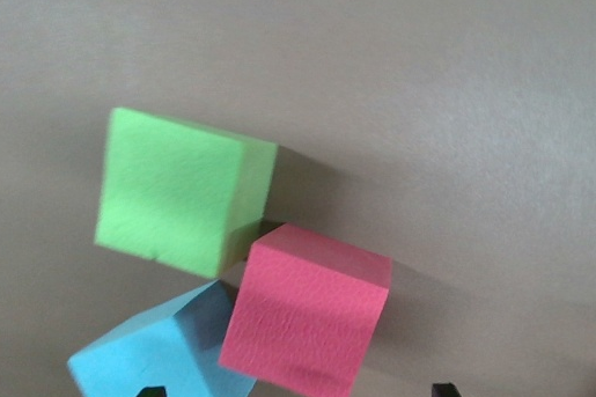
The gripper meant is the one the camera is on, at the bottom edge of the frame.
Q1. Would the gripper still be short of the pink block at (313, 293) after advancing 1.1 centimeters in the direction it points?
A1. Yes

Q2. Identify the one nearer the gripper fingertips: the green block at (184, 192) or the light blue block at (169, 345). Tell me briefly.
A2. The light blue block — that one's closer.

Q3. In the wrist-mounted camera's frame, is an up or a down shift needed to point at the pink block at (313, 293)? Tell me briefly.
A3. Go up to aim at the pink block at (313, 293).

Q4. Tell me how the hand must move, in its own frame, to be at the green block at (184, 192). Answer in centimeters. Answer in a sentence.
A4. Move the gripper 4.9 centimeters left, 7.2 centimeters up and 3.0 centimeters forward.

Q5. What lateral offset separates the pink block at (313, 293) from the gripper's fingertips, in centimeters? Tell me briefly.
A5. From here, 0.4 centimeters right.

